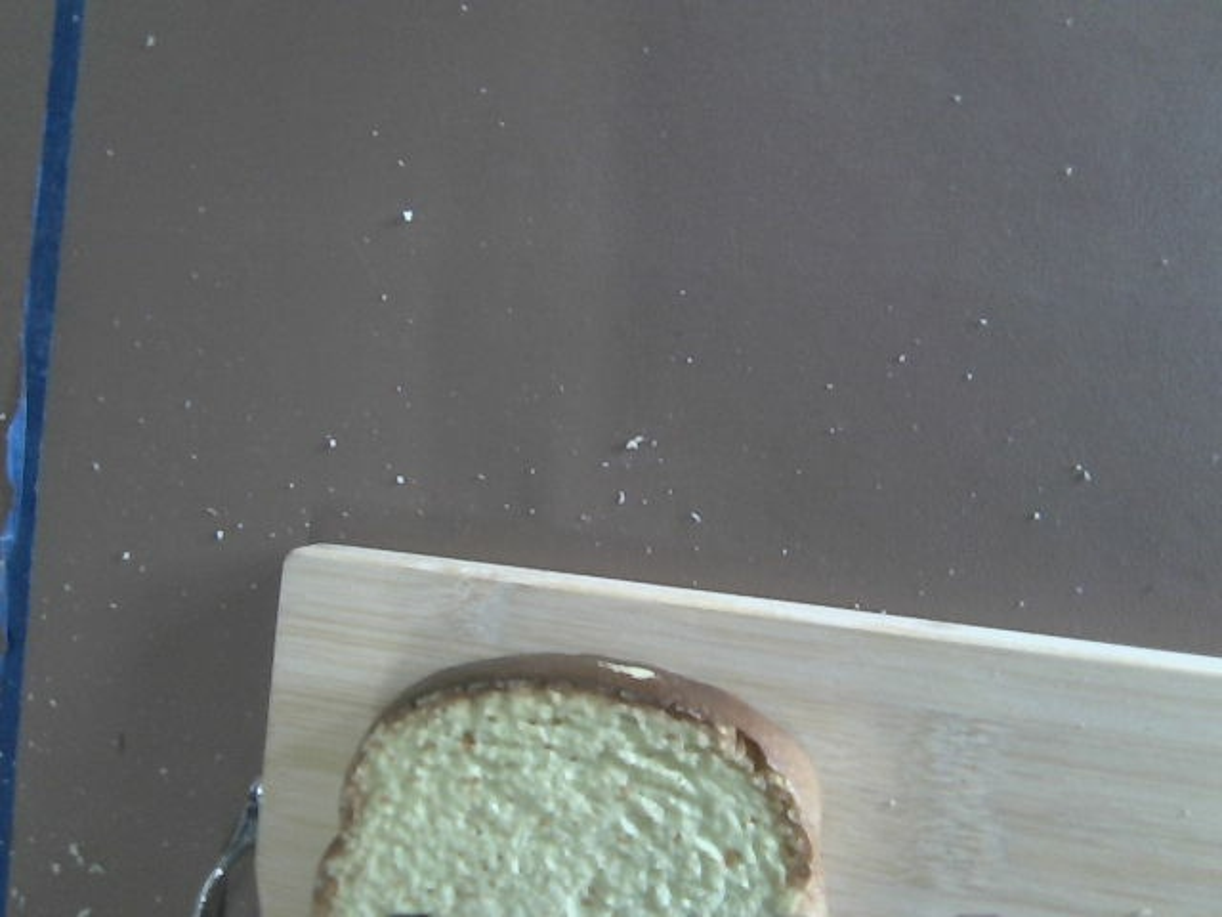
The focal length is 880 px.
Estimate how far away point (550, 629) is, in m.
0.208
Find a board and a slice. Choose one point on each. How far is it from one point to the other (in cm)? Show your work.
Board: pixel (1016, 774), depth ≈ 18.8 cm
Slice: pixel (524, 784), depth ≈ 18.7 cm
Gap across the image ≈ 10.5 cm
Depth gap = 18.8 − 18.7 = 0.1 cm
Distance = √(gap across the image² + depth gap²) = √(10.5² + 0.1²) = 10.5 cm
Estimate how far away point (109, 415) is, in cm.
24.8
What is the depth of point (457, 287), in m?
0.229
